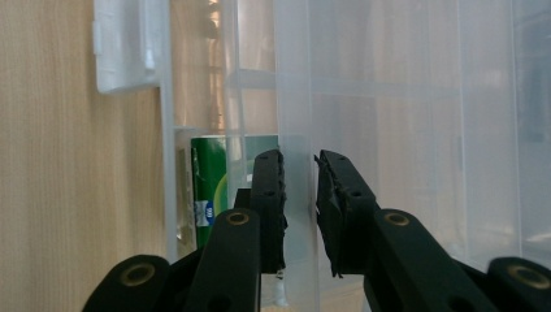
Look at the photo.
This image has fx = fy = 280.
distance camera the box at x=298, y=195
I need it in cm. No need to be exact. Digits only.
13
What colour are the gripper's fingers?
Black
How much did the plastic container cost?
The photo doesn't show a price, so I can't tell what it cost.
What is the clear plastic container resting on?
It is resting on a surface with a light wood grain.
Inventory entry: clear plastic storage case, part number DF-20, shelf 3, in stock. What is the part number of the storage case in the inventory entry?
DF-20
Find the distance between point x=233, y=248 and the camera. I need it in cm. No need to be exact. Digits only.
6
